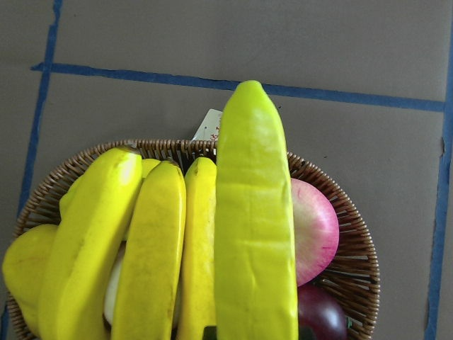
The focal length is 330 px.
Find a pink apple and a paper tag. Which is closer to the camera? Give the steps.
Pink apple: at (316, 231), depth ~ 22.8 cm
Paper tag: at (208, 130), depth ~ 31.7 cm
Compare the depths: 22.8 < 31.7
Answer: pink apple
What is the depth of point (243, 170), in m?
0.122
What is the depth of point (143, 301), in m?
0.206
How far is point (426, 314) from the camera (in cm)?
29.7
